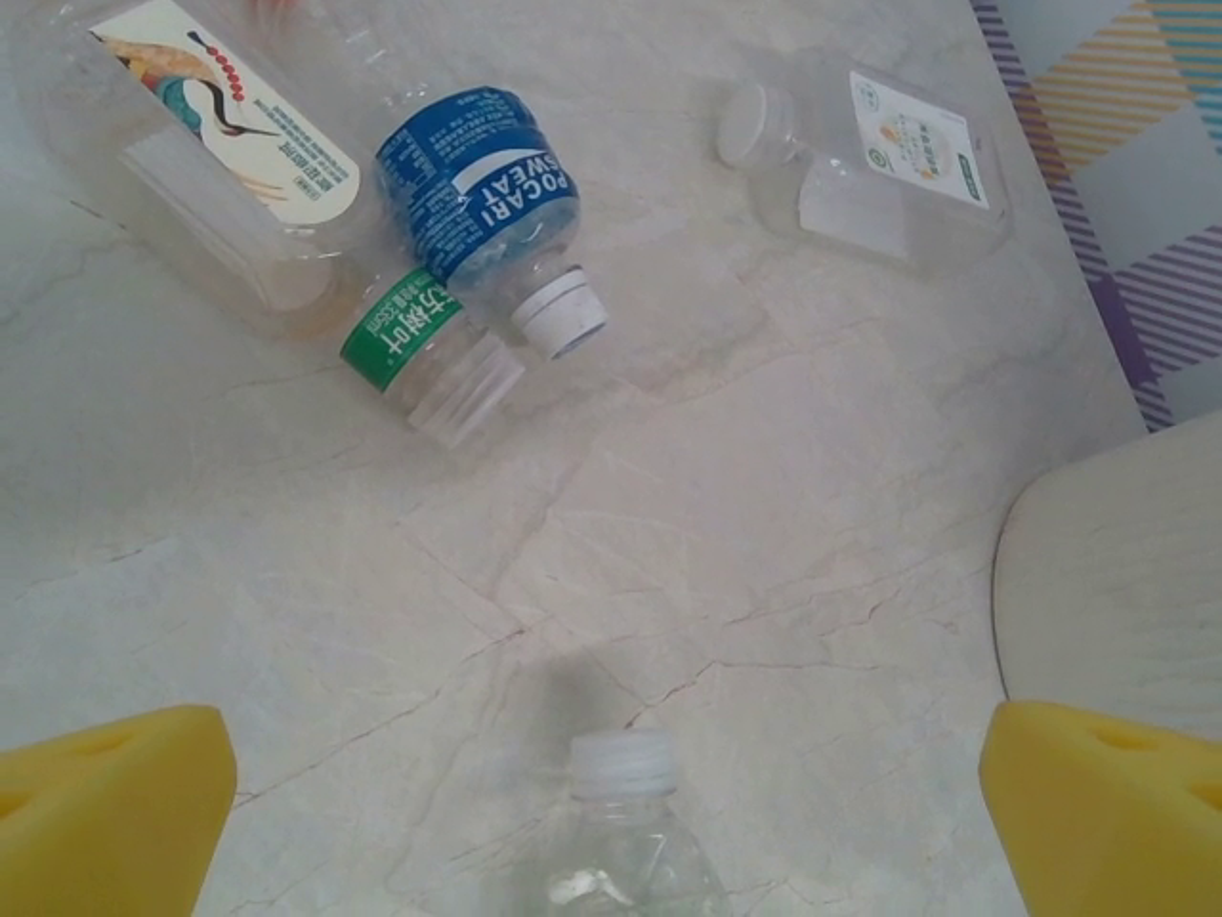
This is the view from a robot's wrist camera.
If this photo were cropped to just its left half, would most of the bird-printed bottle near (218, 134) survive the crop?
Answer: yes
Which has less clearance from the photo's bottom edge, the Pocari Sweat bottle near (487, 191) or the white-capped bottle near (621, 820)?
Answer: the white-capped bottle
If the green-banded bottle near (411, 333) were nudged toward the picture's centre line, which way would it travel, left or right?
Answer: right
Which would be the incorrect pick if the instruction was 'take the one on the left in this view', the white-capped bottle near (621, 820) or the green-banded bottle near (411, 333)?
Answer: the white-capped bottle
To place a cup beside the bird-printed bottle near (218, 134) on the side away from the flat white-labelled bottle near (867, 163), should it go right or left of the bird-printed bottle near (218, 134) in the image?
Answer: left
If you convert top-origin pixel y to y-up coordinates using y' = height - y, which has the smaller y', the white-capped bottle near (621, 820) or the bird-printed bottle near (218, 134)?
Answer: the white-capped bottle
